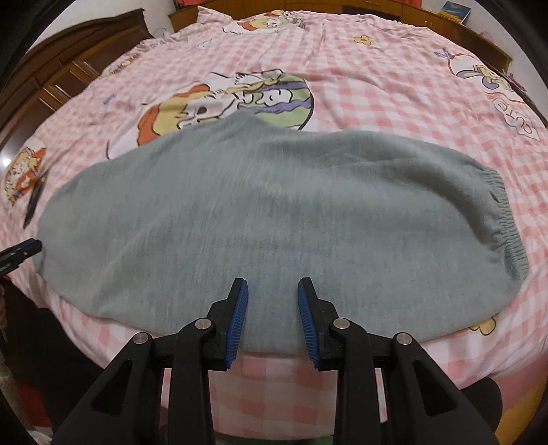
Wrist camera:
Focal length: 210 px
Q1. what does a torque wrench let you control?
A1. how tightly a fastener is turned

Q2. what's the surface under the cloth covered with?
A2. a pink and white striped sheet with cartoon prints

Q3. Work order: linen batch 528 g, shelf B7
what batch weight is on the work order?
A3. The batch weight listed is 528 g.

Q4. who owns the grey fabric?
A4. Can't tell who owns it from a photo.

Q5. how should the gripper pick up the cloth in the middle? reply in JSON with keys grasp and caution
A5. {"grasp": "pinch a raised fold or an edge and lift slowly", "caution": "avoid grabbing the sheet underneath"}

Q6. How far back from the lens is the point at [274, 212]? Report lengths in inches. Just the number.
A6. 5.8

